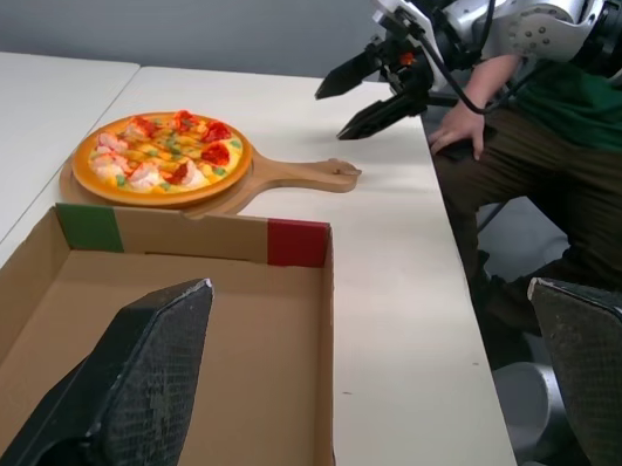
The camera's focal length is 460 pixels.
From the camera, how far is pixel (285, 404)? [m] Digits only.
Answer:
0.29
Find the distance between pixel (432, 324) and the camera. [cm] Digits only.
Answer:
35
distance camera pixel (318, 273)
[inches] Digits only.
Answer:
15
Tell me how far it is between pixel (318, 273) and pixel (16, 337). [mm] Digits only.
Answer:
217
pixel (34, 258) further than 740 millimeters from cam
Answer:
No
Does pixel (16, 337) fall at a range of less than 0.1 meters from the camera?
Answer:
No
